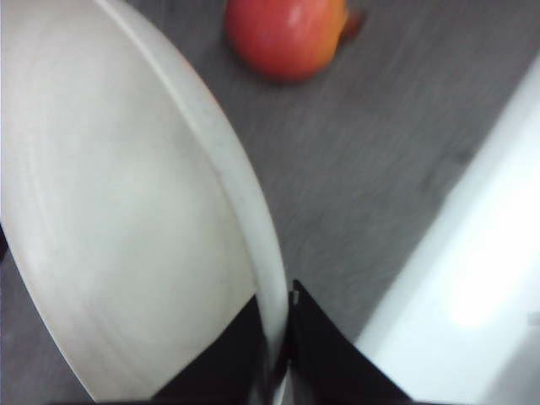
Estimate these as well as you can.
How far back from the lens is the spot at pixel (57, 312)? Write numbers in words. Twenty-one centimetres
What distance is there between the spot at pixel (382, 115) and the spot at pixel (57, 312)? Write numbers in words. Twenty-four centimetres
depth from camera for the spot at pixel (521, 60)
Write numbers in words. Twenty-six centimetres
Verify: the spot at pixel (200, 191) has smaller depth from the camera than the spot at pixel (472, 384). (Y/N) Y
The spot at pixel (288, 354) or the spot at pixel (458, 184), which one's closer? The spot at pixel (288, 354)
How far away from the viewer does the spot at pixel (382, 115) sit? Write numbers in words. Twenty-eight centimetres
